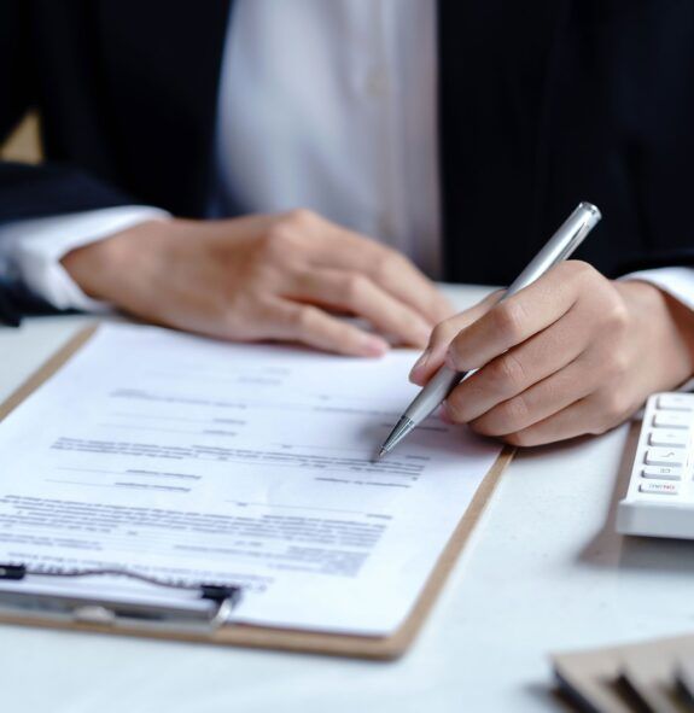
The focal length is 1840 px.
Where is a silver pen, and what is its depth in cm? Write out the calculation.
Pixel: (523, 280)
Opposite edges: (378, 456), (593, 205)
Size in the image = √((593 − 378)² + (456 − 205)²) = 330 px
Physical size ≈ 13.1 cm
Distance from the camera = focal length × physical size ÷ size in the image = 1840 × 13.1 ÷ 330 = 73.0 cm
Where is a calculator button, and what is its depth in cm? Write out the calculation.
Pixel: (662, 472)
Opposite edges: (641, 471), (681, 473)
Size in the image = √((681 − 641)² + (473 − 471)²) = 40 px
Physical size ≈ 1.4 cm
Distance from the camera = focal length × physical size ÷ size in the image = 1840 × 1.4 ÷ 40 = 64.4 cm
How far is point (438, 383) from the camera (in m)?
0.708
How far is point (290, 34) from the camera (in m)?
1.014
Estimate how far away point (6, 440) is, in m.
0.726
